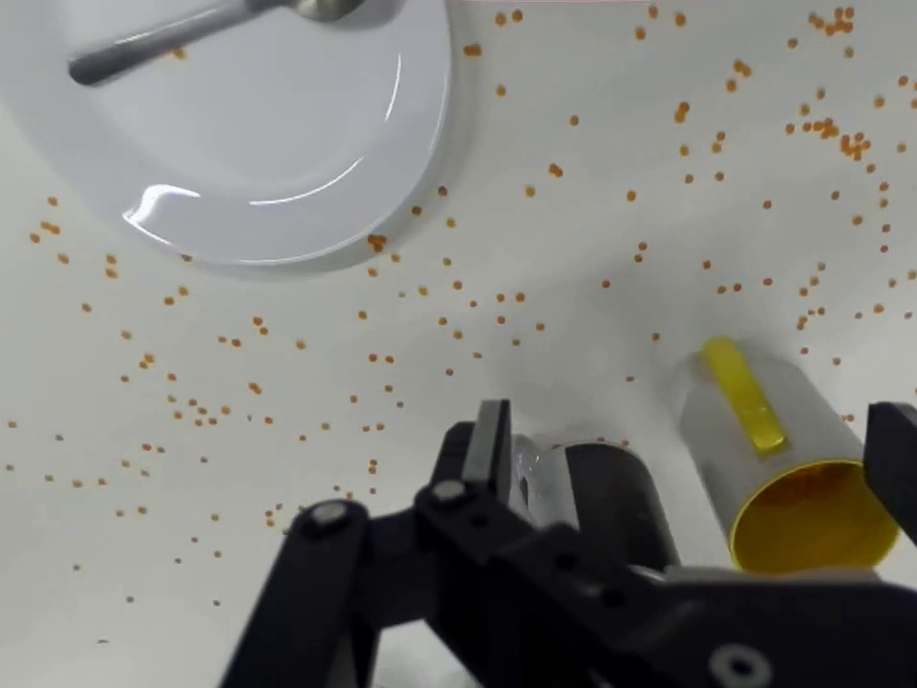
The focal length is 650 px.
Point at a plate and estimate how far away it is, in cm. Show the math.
Pixel: (270, 125)
Opposite edges: (24, 133), (443, 133)
Span in the image = 443 - 24 = 419 px
Real span ≈ 17.9 cm
Distance = focal length × real span / span in the image = 650 × 17.9 / 419 = 27.8 cm
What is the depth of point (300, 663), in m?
0.08
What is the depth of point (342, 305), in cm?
33.8
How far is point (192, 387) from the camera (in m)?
0.35
